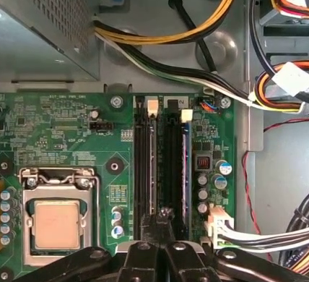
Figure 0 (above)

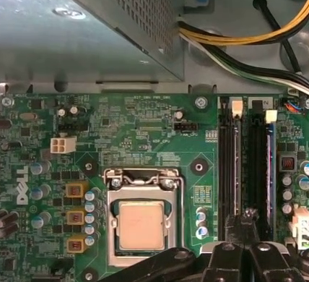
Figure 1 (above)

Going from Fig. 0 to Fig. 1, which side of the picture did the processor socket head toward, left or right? right
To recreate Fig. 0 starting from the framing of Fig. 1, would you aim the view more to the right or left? right
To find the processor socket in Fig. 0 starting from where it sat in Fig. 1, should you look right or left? left
